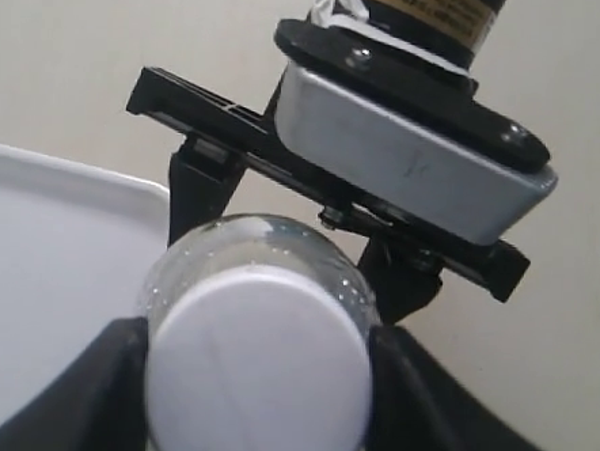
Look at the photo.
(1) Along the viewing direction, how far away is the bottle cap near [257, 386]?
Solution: 3.9 in
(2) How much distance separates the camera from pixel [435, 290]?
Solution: 10.3 in
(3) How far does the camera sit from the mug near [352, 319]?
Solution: no mug in this image
